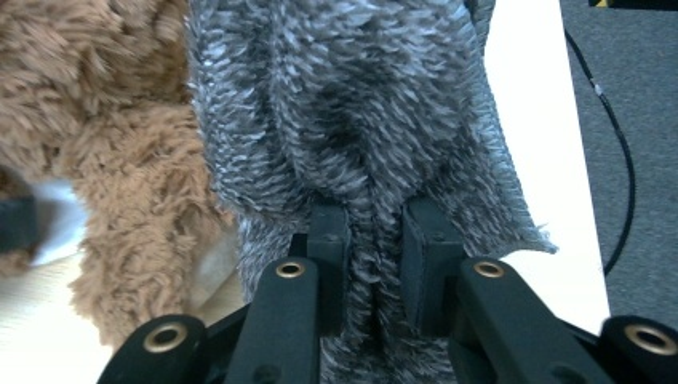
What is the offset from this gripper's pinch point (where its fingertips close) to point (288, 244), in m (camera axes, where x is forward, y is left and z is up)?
(-0.019, 0.022, -0.007)

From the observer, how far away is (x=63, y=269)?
173mm

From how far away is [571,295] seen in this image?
153mm

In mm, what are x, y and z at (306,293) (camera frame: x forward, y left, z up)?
(62, 6, -18)

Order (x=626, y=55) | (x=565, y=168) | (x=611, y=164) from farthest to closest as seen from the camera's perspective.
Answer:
(x=626, y=55), (x=611, y=164), (x=565, y=168)

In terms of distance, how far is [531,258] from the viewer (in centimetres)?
16.0

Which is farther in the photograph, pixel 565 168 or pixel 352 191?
pixel 565 168

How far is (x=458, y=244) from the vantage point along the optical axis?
0.237 ft

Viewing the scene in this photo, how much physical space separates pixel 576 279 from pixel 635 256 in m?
0.803

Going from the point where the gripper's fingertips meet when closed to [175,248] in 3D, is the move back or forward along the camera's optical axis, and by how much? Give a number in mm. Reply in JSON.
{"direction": "forward", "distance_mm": 45}

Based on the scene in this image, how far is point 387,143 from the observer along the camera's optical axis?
0.267 ft

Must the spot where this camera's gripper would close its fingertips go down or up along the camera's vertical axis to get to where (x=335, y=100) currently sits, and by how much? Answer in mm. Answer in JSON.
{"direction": "up", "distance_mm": 27}

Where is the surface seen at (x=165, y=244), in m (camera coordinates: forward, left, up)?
(0.157, 0.078, -0.024)

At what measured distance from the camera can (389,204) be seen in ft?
0.285

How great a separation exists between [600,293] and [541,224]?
37mm

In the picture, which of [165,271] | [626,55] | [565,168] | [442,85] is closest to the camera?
[442,85]

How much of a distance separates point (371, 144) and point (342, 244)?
25 millimetres

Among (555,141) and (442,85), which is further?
(555,141)

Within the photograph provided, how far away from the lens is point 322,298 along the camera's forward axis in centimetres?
7.6

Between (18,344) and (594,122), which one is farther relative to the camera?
(594,122)

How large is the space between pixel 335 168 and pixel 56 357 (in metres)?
0.167

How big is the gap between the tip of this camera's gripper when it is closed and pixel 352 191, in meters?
0.027

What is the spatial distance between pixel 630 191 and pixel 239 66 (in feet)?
3.307

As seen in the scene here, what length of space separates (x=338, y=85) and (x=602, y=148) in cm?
101.6

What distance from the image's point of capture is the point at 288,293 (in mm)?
62

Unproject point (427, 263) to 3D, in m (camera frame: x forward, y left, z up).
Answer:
(0.073, -0.019, -0.015)

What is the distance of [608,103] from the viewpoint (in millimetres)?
897
